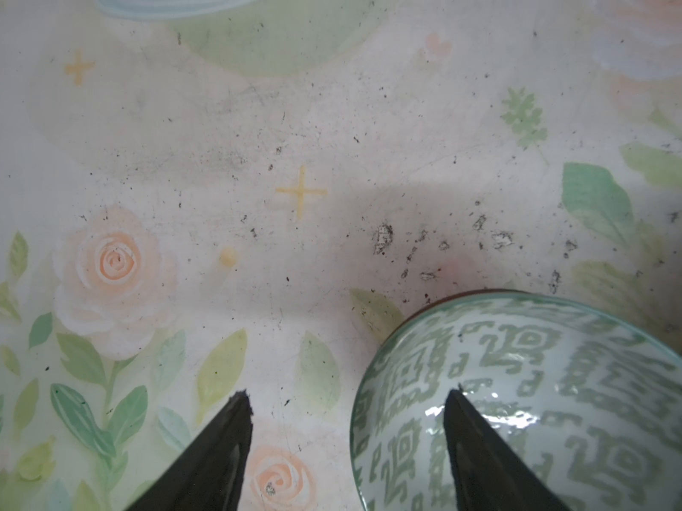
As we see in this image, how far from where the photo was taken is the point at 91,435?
0.683 feet

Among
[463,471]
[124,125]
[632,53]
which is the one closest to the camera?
[463,471]

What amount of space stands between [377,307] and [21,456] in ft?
0.905

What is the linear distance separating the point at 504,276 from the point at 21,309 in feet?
1.093

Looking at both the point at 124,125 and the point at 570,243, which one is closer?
the point at 570,243

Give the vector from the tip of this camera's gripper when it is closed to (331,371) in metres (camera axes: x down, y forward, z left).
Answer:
(0.020, 0.087, 0.008)

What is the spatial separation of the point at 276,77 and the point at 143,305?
169mm

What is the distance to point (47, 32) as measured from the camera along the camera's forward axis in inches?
8.30

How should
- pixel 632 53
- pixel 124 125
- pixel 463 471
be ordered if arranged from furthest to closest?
pixel 124 125, pixel 632 53, pixel 463 471

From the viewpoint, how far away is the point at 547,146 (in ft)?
0.533

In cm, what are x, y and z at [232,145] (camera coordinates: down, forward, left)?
(-6.8, 19.1, 7.2)

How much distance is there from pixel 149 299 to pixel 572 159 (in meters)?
0.279

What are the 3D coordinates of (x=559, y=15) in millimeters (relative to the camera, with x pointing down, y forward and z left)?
(-131, 160, -129)

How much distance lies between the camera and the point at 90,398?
8.20 inches

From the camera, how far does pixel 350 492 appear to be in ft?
0.598

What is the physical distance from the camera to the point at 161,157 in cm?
19.9

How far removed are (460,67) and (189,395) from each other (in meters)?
0.262

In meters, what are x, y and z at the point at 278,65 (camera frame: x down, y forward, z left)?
(-0.116, 0.185, 0.041)

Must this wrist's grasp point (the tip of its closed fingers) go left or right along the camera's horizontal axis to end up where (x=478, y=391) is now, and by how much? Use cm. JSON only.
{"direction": "right", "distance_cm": 7.2}

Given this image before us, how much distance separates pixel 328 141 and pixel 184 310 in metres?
0.142

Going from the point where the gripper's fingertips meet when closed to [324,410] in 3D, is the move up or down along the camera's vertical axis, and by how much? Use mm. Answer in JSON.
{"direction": "down", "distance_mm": 43}

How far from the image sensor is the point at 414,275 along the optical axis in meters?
0.175

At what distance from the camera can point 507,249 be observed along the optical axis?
0.167 metres

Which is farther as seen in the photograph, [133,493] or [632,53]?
[133,493]

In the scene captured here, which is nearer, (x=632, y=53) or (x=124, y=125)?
(x=632, y=53)

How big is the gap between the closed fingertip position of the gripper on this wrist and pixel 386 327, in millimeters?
86

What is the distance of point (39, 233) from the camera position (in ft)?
0.700
